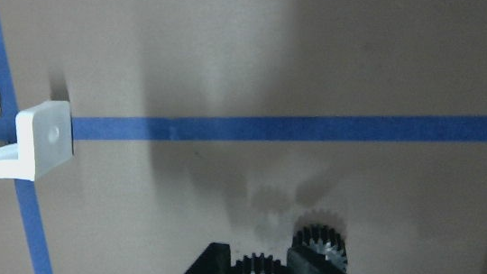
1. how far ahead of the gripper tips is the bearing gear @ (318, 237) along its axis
6 mm
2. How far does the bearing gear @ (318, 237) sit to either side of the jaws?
25 mm to the right
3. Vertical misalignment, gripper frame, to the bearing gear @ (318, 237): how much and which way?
7 mm up
